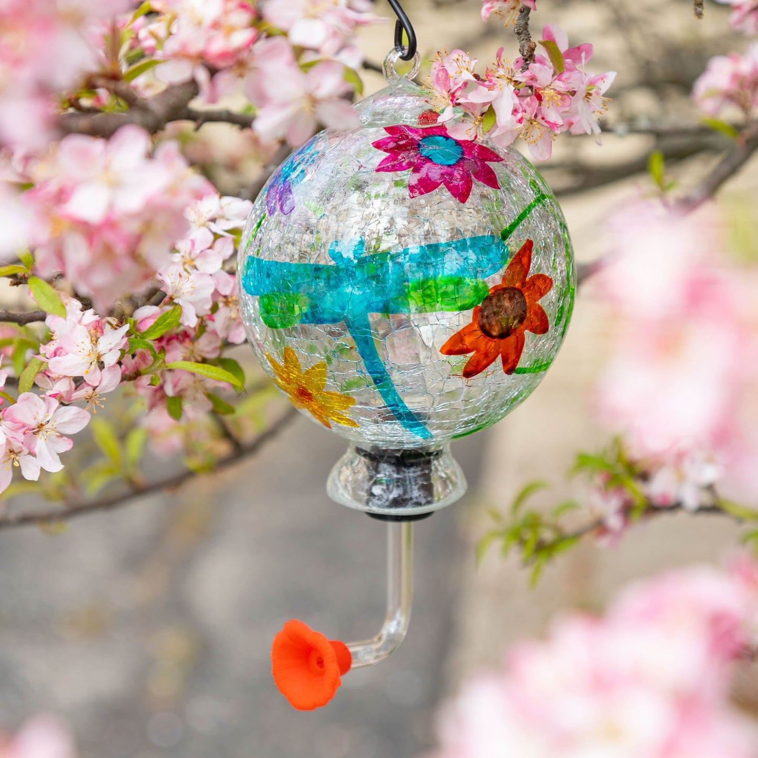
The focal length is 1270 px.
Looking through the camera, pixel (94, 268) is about 33.2 cm away.
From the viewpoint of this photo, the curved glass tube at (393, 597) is 52.1 cm away.
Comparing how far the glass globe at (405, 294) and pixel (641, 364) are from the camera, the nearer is pixel (641, 364).
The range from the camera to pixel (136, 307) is 47.2 cm.
